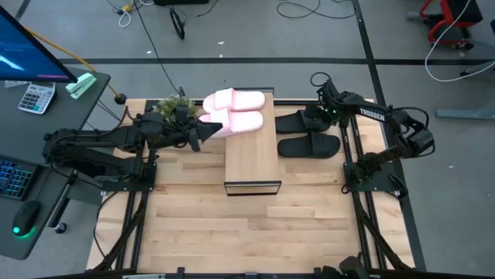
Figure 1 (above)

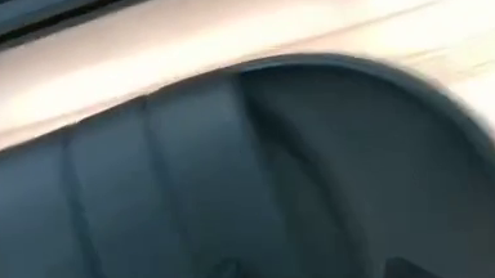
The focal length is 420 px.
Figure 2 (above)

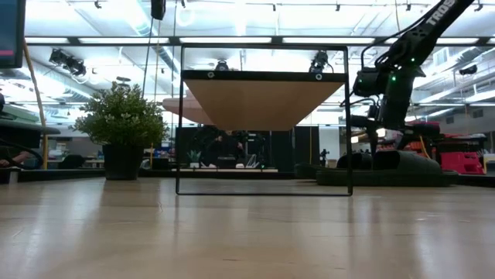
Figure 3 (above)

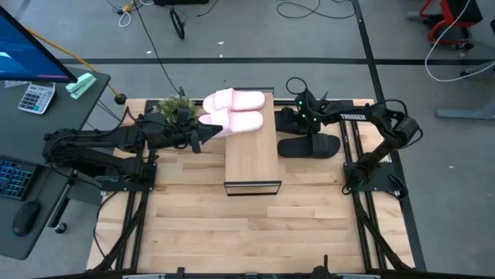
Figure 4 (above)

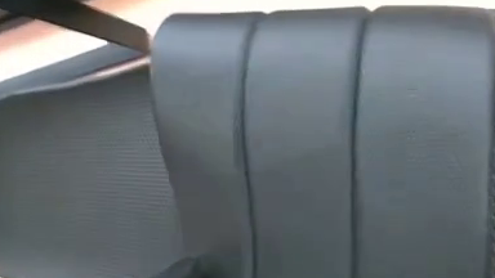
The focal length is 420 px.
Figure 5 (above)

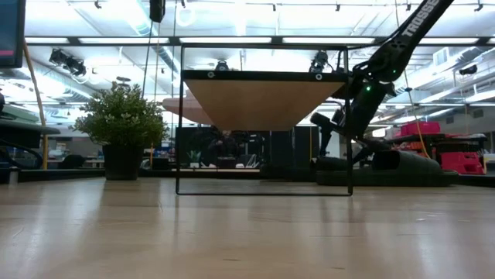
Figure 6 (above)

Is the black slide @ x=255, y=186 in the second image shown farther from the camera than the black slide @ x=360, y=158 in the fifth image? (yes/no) Yes.
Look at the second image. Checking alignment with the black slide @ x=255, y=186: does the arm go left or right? Left.
